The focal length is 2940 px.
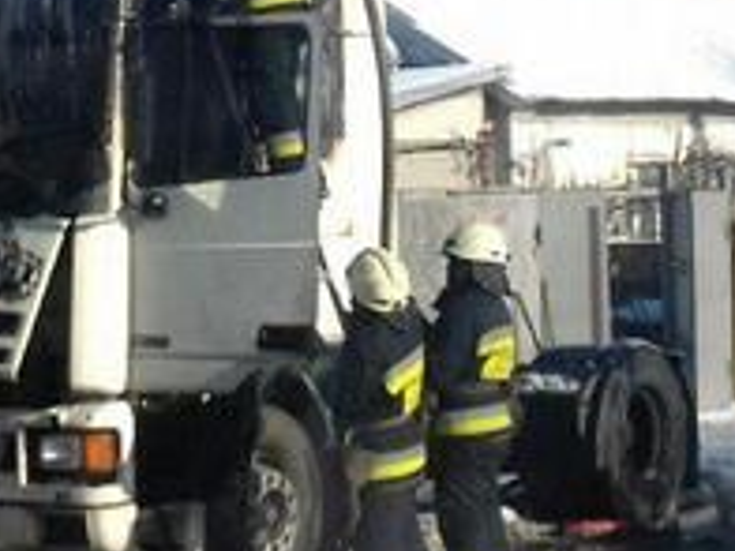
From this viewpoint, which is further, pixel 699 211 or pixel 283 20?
pixel 699 211

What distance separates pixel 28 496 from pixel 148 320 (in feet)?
2.83

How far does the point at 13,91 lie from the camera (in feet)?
36.6

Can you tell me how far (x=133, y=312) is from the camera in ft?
36.7

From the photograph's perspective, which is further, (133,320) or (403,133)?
(403,133)

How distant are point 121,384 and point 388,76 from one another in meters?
1.70

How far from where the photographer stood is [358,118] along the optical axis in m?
11.6

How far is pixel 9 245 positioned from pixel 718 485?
6.06m

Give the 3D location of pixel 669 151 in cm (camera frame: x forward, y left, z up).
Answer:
(3658, -368, 152)

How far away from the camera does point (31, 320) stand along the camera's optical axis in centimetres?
1055

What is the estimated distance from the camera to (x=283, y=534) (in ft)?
37.9

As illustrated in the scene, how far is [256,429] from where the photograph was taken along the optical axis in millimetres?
11154

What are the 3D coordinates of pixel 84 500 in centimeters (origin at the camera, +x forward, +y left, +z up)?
(1076, 104, -83)

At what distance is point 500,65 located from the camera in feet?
105

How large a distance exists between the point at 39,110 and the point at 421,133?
20.3 meters

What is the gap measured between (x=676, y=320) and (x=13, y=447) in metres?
10.9

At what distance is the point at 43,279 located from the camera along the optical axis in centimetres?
1061

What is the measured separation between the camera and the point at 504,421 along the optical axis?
10.9m

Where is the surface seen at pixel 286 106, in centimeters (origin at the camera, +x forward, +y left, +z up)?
(1107, 30, 63)

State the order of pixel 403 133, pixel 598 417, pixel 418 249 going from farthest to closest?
1. pixel 403 133
2. pixel 418 249
3. pixel 598 417

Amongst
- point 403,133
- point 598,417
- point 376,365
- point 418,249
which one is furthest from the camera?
point 403,133

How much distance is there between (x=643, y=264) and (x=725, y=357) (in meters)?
0.99
